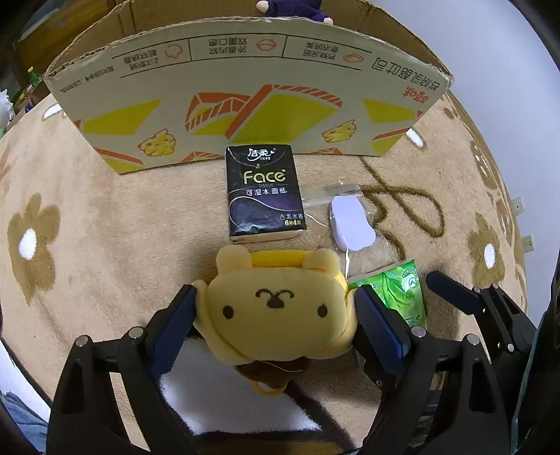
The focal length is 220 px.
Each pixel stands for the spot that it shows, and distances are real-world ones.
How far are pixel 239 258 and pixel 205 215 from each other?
0.05 m

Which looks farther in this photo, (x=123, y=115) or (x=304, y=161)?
(x=304, y=161)

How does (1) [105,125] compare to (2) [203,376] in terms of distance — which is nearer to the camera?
(1) [105,125]

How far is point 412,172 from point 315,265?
0.16m

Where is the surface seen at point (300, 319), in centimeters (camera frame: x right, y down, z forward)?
(1.1, 4.2, 9.4)

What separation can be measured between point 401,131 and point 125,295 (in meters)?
0.24

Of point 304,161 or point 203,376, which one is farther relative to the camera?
point 304,161

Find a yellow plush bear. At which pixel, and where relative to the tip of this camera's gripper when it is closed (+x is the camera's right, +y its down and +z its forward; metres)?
[276, 311], offset (0.000, 0.003, -0.036)

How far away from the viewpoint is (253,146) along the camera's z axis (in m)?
0.14

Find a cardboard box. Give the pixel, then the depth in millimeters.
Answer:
[244,104], 103 millimeters

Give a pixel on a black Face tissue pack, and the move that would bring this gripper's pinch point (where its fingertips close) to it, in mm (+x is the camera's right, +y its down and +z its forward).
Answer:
(264,194), offset (-7, -56, 0)

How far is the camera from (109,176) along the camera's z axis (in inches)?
5.32

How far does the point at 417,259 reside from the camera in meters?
0.16

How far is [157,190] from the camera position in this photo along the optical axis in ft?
0.46

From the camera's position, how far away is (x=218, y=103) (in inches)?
3.88

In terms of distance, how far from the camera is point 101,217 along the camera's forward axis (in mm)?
126

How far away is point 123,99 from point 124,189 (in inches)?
3.24

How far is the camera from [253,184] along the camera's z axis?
13.1 centimetres

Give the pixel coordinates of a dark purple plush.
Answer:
[290,8]

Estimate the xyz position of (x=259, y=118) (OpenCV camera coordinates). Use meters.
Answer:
(-0.010, -0.066, 0.117)

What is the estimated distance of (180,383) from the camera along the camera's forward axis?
10.7cm
